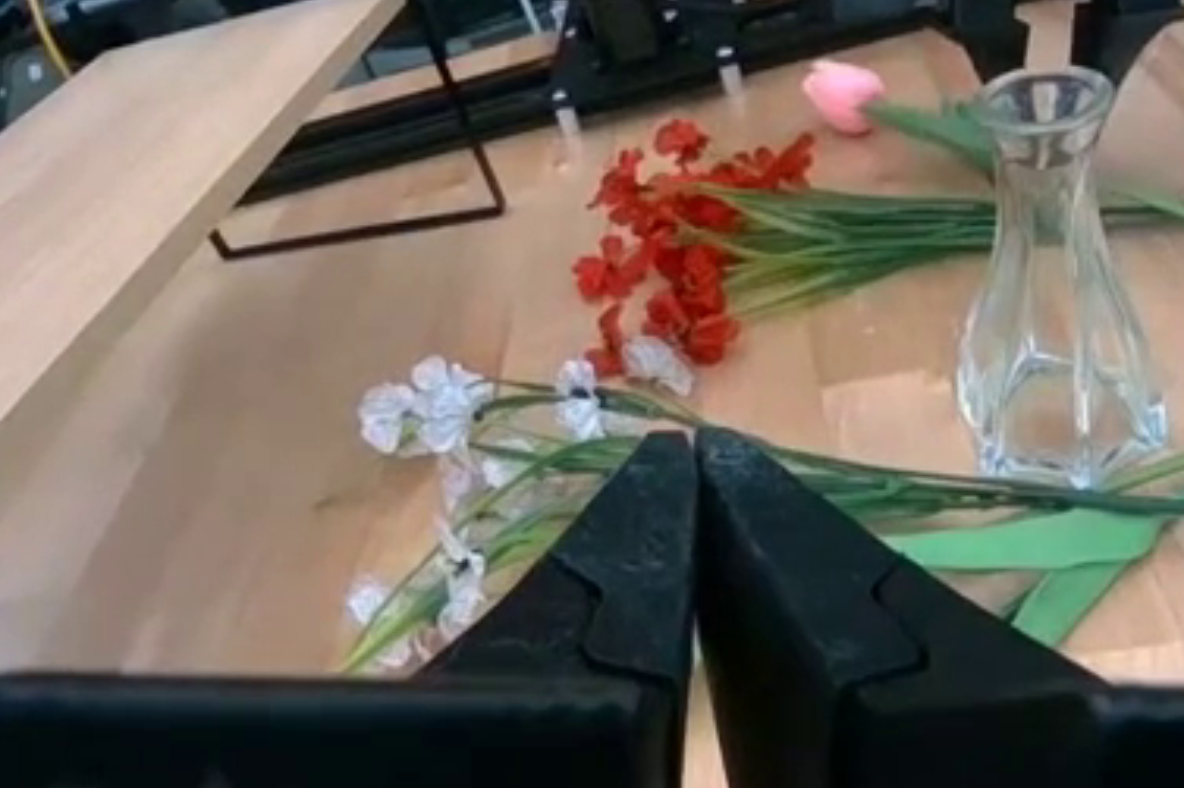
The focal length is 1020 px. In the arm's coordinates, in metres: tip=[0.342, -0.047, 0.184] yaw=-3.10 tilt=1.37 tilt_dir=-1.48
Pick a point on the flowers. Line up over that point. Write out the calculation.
Flowers: at (667, 262)
Where the gripper would land: below the image
Gap right in the image ≈ -0.012 m
Gap up in the image ≈ 0.318 m
Image right, in the arm's axes = (cos(yaw), sin(yaw)) = (cos(-3.10), sin(-3.10)) = (-0.999, -0.042)
Image up, in the arm's axes = (-sin(yaw), cos(yaw)) = (0.042, -0.999)
Move = gap right * image right + gap up * image up = -0.012 * (-0.999, -0.042) + 0.318 * (0.042, -0.999) = (0.025, -0.317) m
Goal = tip + move = (0.342, -0.047) + (0.025, -0.317) = (0.367, -0.364) m
Length of the move = sqrt(0.025^2 + (-0.317)^2) = 0.318 m
Already lined up (within 0.02 m)? 0.318 >= 0.02, so no
